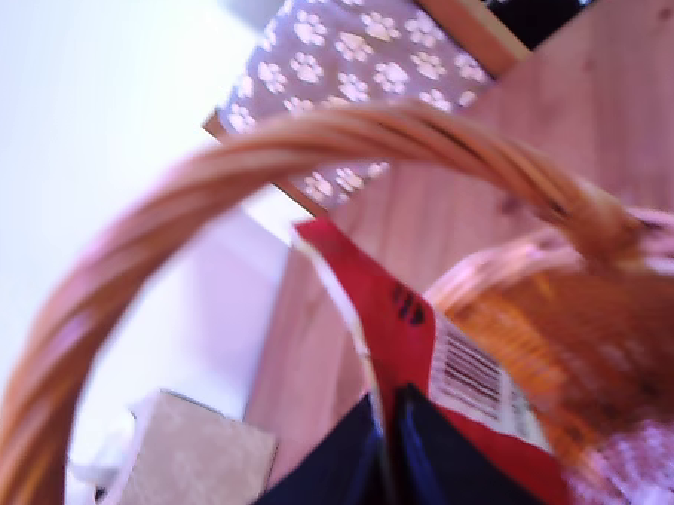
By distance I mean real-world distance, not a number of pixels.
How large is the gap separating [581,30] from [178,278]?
0.477m

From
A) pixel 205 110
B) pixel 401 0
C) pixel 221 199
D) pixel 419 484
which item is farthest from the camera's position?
pixel 205 110

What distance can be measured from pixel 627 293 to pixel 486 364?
0.113 m

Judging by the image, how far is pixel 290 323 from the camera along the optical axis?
734 mm

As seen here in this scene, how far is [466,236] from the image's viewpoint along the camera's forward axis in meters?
0.513

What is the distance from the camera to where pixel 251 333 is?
777 mm

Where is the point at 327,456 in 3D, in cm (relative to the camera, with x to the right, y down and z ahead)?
(-0.1, 3.1, 10.0)

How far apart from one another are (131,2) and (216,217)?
0.828m

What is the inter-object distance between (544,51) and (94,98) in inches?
19.61

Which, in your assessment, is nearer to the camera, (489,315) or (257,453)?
(489,315)

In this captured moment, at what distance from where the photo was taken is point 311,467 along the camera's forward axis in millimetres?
97

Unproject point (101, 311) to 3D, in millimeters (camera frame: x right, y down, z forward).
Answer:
(-41, 10, 121)

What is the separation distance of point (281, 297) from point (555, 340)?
54.0cm

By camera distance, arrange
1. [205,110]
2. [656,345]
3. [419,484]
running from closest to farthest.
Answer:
[419,484] < [656,345] < [205,110]

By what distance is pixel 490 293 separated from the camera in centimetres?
26.1

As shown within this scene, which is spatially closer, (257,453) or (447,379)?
(447,379)

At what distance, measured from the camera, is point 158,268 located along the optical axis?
0.410 ft

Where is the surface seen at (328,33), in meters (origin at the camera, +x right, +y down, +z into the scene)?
(-0.007, -0.198, 0.613)

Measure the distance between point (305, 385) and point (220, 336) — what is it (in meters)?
0.160

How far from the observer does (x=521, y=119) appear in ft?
1.722

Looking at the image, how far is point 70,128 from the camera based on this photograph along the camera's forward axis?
74.4 centimetres

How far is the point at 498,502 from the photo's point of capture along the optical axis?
85mm
